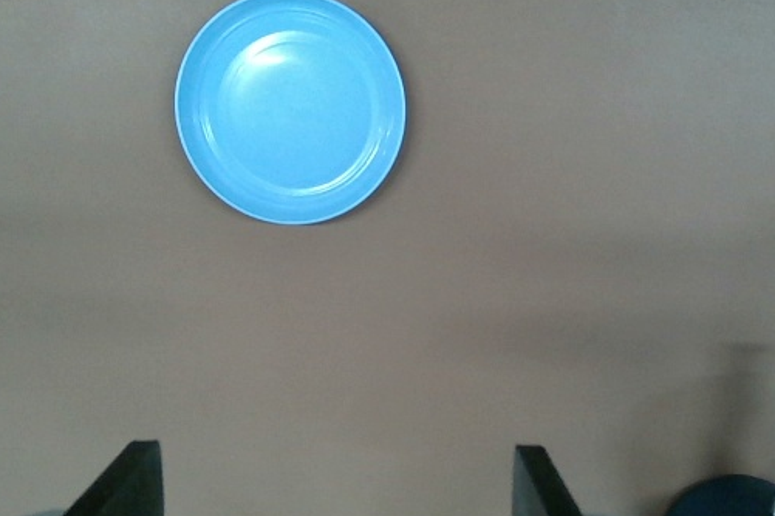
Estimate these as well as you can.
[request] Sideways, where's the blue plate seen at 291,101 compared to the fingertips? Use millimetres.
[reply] 66 mm left
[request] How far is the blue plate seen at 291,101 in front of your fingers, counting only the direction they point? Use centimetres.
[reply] approximately 38.5 cm
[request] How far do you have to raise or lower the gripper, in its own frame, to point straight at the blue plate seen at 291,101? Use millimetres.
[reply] 141 mm up
